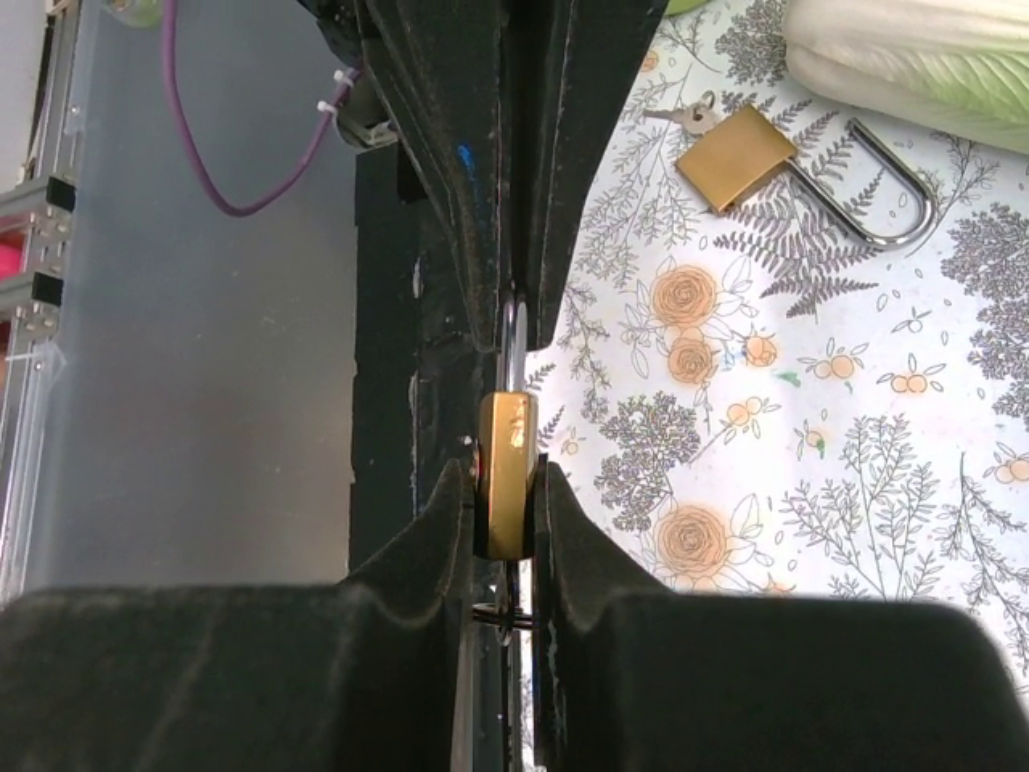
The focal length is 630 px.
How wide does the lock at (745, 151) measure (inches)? Approx. 2.2 in.
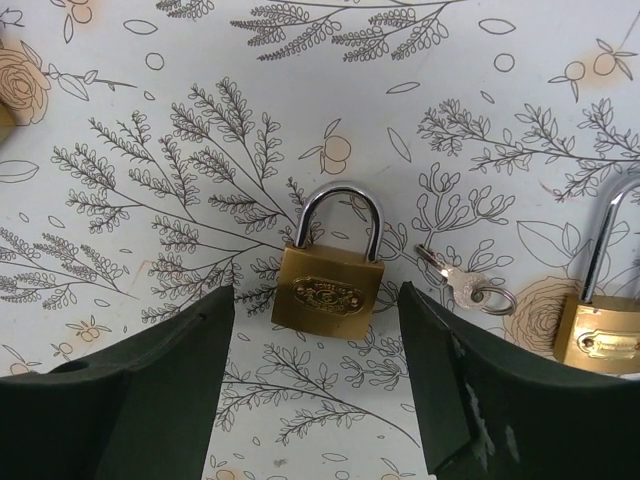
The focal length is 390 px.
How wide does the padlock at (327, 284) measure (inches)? Approx. 1.4 in.
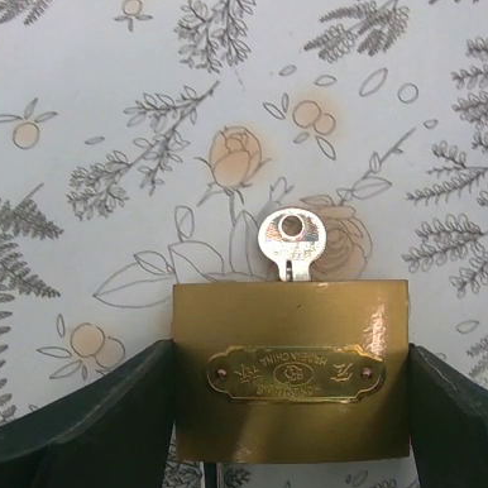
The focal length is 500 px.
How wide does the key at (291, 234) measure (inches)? Approx. 0.7 in.
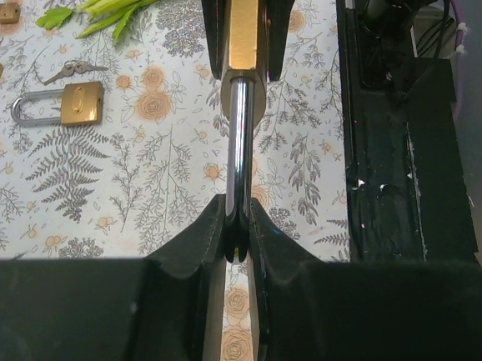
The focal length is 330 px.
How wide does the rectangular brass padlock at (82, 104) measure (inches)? Approx. 1.9 in.
